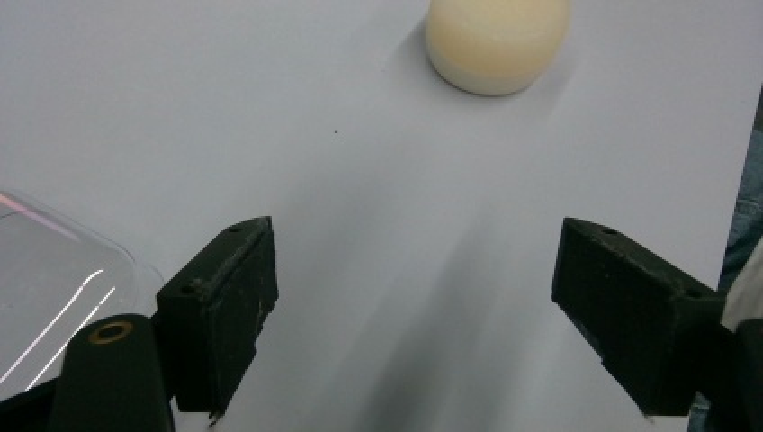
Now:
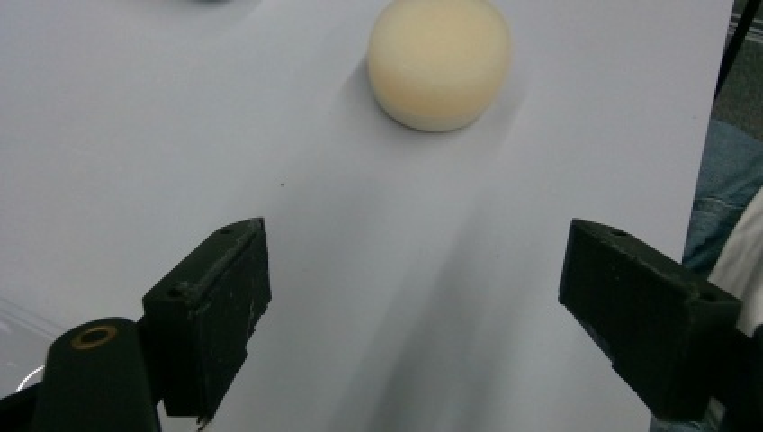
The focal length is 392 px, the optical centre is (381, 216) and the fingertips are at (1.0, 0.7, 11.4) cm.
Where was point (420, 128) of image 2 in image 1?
[470, 90]
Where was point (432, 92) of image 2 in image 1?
[490, 49]
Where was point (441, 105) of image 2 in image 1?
[497, 63]
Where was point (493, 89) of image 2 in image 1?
[549, 52]
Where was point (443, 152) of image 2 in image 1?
[490, 116]
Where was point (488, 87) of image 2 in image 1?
[544, 50]
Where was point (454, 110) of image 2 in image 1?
[506, 71]
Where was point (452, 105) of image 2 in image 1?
[505, 64]
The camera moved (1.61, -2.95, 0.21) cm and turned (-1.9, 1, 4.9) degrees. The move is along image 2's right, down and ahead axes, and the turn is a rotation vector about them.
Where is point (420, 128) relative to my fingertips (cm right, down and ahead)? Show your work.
Same point in image 1: (470, 90)
Lens distortion: small
Corrected for the turn = (470, 90) rotated by (1.9, -1, -4.9) degrees = (452, 69)
Parallax in y = 69 − 128 = -59 px
Pixels from centre = 69 − 216 = -147 px
Depth = (focal length × move down − pixels from centre × move ahead) ÷ parallax = (392 × (-2.95) − (-147) × 0.21) ÷ (-59) = (-1156.4 − (-30.87)) ÷ (-59) = -1125.53 ÷ (-59) = 19.1 cm
Right of the camera = (x − centre x) × depth ÷ focal length = (420 − 381) × 19.1 ÷ 392 = 1.9 cm
Down from the camera = (y − centre y) × depth ÷ focal length = (128 − 216) × 19.1 ÷ 392 = -4.3 cm
From the fingertips = (right, down, depth) − fingertips = (1.9, -4.3, 19.1) − (1.0, 0.7, 11.4) = (0.9, -5.0, 7.7) cm
Would closing now pinch that exact spot? no
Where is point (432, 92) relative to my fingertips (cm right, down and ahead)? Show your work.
Same point in image 1: (490, 49)
Lens distortion: small
Corrected for the turn = (490, 49) rotated by (1.9, -1, -4.9) degrees = (469, 26)
Parallax in y = 26 − 92 = -66 px
Pixels from centre = 26 − 216 = -190 px
Depth = (focal length × move down − pixels from centre × move ahead) ÷ parallax = (392 × (-2.95) − (-190) × 0.21) ÷ (-66) = (-1156.4 − (-39.9)) ÷ (-66) = -1116.5 ÷ (-66) = 16.9 cm
Right of the camera = (x − centre x) × depth ÷ focal length = (432 − 381) × 16.9 ÷ 392 = 2.2 cm
Down from the camera = (y − centre y) × depth ÷ focal length = (92 − 216) × 16.9 ÷ 392 = -5.3 cm
From the fingertips = (right, down, depth) − fingertips = (2.2, -5.3, 16.9) − (1.0, 0.7, 11.4) = (1.2, -6.0, 5.5) cm
Would closing now pinch that exact spot? no
